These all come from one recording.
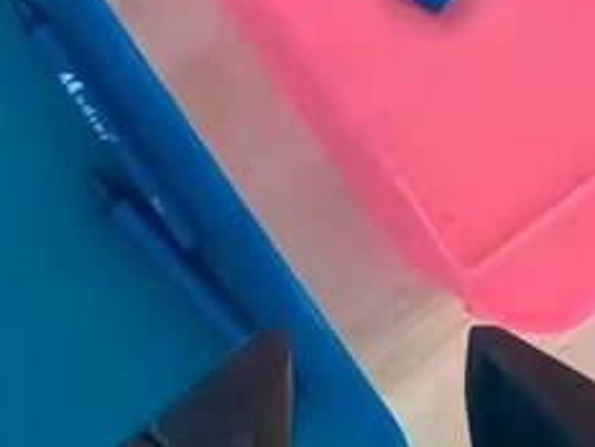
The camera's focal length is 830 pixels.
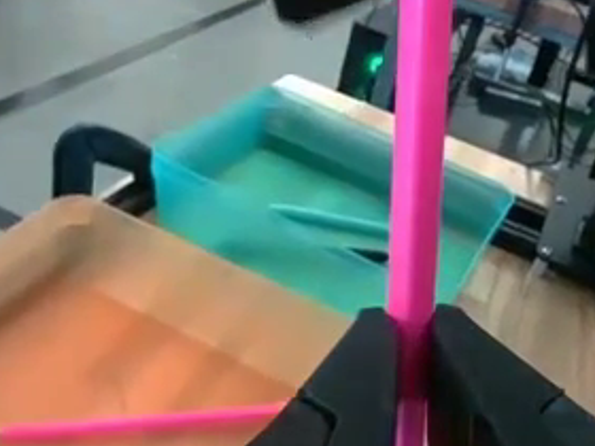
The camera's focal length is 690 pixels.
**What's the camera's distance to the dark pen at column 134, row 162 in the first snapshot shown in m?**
Close to 0.233 m.

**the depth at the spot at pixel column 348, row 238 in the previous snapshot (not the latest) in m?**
Roughly 0.248 m from the viewpoint.

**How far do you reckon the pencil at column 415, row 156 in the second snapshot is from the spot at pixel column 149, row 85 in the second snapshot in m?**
Close to 2.641 m.

